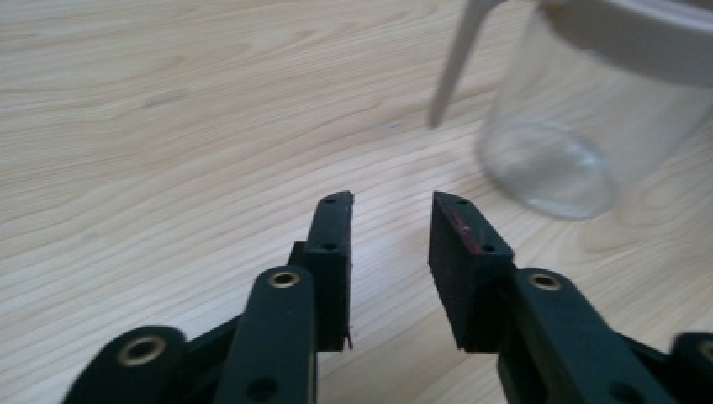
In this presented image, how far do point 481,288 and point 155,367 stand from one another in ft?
0.197

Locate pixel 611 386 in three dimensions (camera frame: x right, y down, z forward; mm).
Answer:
(33, 24, 47)

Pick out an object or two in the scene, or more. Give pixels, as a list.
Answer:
- jar (589, 108)

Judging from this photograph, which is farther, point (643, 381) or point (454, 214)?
point (454, 214)

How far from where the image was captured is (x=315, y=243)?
7.9cm

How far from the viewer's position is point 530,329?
0.061 m

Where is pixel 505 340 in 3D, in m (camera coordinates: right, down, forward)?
(0.030, 0.028, 0.074)

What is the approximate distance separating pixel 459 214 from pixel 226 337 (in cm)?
6.0

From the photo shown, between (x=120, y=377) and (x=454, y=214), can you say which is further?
(x=454, y=214)

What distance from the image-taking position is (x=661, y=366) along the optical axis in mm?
60

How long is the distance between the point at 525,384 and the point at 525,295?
1.6 centimetres

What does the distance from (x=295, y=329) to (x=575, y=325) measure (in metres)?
0.045

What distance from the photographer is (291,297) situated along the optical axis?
0.065 m

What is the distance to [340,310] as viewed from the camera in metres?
0.079

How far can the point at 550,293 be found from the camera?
66mm

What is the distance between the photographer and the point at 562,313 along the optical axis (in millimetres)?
61

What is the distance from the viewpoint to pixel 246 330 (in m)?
0.057
